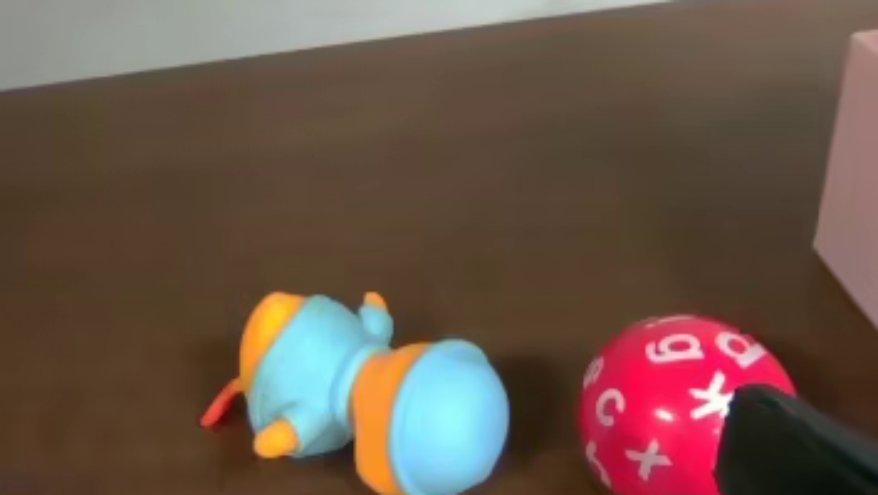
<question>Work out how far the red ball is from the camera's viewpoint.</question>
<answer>23.7 cm</answer>
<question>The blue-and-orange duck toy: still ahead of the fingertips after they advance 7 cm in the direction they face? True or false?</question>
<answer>true</answer>
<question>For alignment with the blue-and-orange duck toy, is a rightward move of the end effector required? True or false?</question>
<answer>true</answer>
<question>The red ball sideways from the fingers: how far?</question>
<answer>9.5 cm right</answer>
